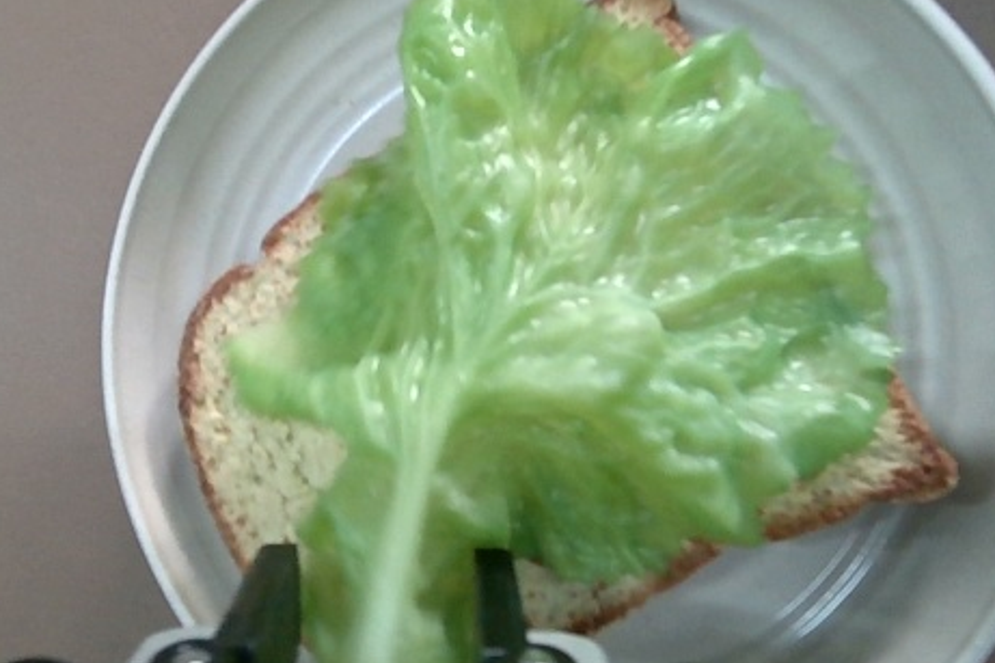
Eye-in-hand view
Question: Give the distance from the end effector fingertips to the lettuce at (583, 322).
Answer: ~2.7in

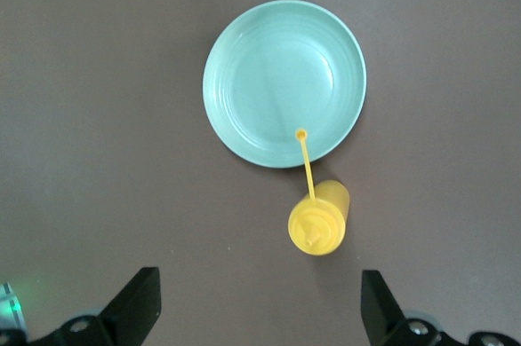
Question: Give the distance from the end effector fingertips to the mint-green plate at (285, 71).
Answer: ~12.1in

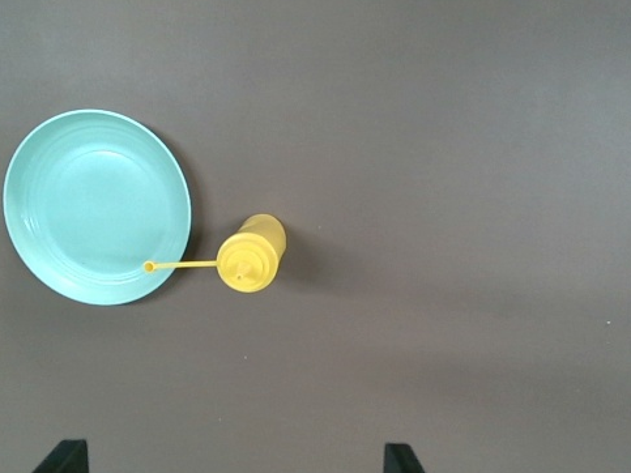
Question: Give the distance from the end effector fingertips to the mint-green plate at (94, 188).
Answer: ~17.0in

